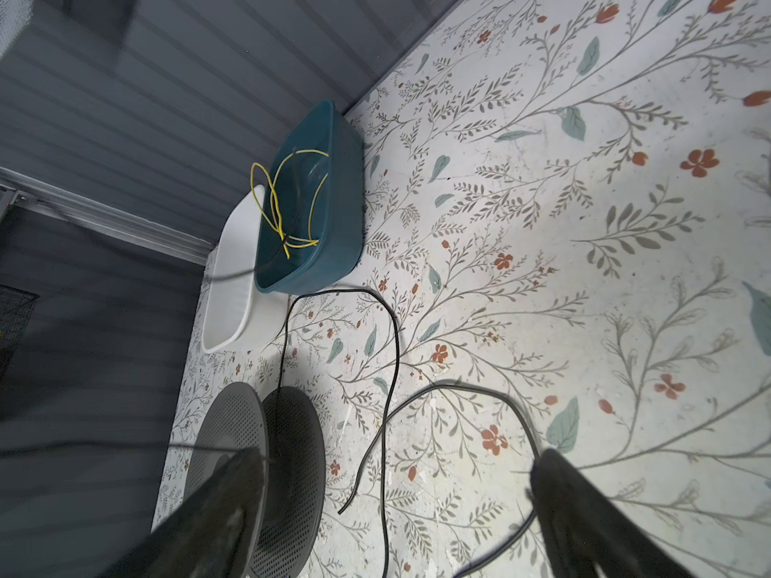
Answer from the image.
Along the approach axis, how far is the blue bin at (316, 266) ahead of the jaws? 26.6 cm
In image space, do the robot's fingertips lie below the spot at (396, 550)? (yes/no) no
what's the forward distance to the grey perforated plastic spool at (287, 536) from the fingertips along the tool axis 13.3 cm
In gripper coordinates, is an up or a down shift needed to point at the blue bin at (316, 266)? down
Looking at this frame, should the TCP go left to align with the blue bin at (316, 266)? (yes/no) yes
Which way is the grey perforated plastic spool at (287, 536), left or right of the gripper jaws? left
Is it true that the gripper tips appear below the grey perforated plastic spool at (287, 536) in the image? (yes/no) no
